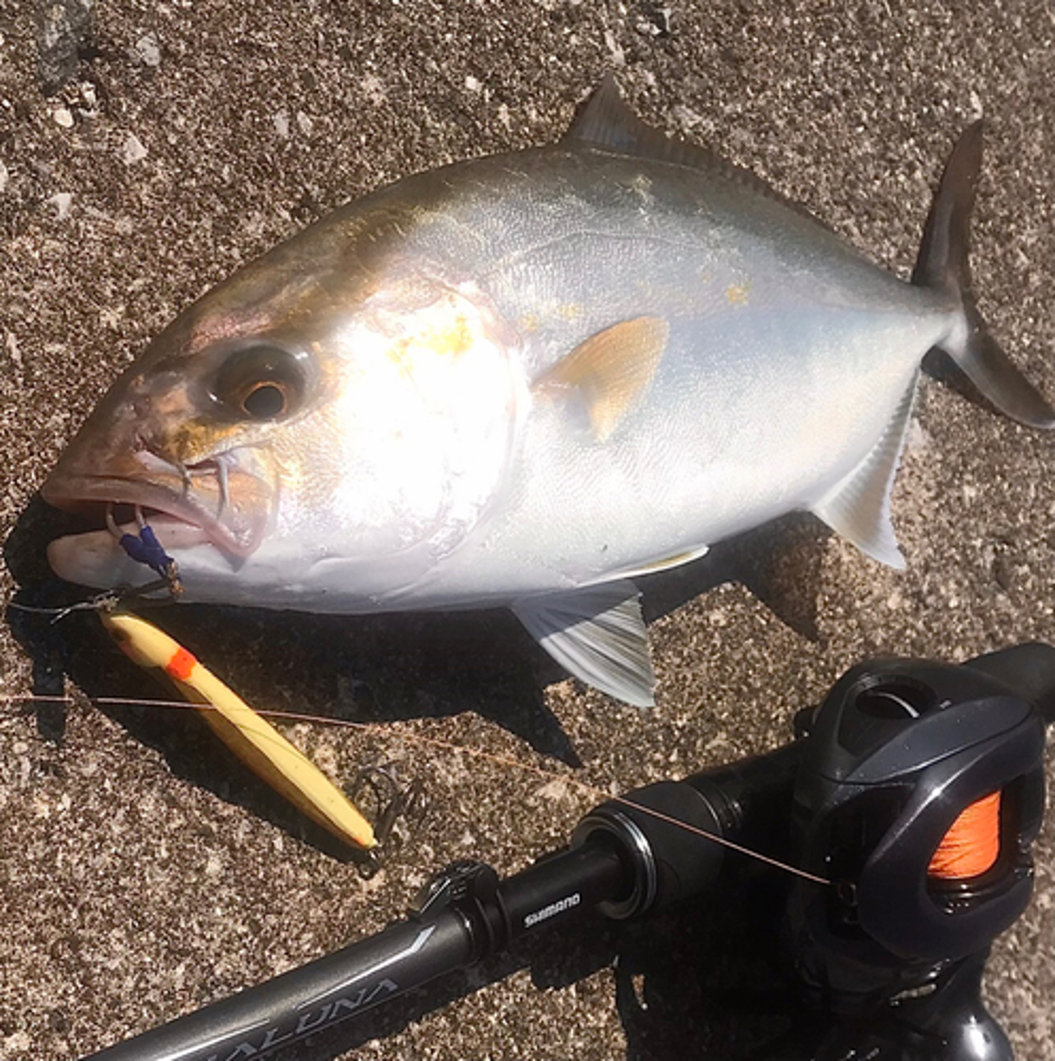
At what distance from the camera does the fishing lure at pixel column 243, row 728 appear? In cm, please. Looks like 45.9 centimeters.
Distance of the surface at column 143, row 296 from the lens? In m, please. About 0.484 meters from the camera.
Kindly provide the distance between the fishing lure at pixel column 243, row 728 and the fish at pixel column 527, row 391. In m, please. About 0.119 meters apart.
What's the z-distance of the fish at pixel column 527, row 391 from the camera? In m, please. The fish at pixel column 527, row 391 sits about 0.455 meters away.
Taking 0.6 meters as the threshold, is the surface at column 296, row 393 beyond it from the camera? No
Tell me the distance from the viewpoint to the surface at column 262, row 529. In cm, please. 42.0 centimeters from the camera.
